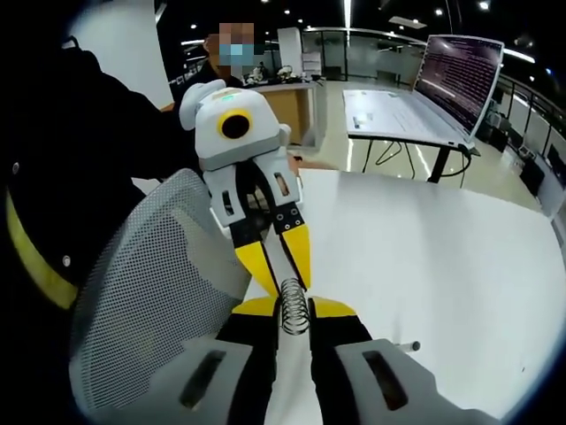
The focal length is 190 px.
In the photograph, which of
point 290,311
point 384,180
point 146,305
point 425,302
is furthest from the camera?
point 384,180

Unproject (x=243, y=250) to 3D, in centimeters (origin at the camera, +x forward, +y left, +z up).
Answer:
(13.9, 3.5, -2.6)

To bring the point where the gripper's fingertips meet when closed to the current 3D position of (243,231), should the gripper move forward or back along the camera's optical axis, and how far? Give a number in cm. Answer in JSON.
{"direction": "forward", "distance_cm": 2.0}

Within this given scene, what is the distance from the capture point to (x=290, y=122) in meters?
1.91

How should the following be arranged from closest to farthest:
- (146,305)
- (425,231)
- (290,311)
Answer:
(290,311), (146,305), (425,231)

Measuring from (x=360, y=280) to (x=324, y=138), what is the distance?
7.992ft

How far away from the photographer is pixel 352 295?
232mm

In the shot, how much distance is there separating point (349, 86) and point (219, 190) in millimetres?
5402

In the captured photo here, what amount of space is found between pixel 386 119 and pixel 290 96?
1.74m

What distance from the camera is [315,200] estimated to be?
36.6cm

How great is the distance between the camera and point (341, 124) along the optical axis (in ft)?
8.86

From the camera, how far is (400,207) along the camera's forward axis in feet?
1.07

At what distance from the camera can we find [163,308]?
0.562 feet

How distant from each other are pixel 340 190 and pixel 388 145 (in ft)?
7.64

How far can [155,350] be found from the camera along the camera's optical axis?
14.0 cm

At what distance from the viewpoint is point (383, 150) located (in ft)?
6.79

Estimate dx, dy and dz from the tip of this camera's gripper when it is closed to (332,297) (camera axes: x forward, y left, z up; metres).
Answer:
(0.109, -0.053, -0.049)

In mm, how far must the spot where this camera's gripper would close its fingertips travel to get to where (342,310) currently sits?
46

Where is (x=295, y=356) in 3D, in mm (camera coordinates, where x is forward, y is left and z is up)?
(185, -7, -173)

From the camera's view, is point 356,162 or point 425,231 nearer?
point 425,231

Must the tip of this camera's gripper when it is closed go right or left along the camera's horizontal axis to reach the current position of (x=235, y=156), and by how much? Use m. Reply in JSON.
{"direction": "left", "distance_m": 0.053}

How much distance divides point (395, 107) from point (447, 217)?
0.896 ft

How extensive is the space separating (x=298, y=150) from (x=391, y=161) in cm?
112.0

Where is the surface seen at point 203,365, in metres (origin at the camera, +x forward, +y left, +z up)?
(0.043, 0.029, -0.050)

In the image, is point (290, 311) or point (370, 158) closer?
point (290, 311)

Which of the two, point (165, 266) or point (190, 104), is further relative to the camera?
point (165, 266)

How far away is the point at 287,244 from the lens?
0.464 ft
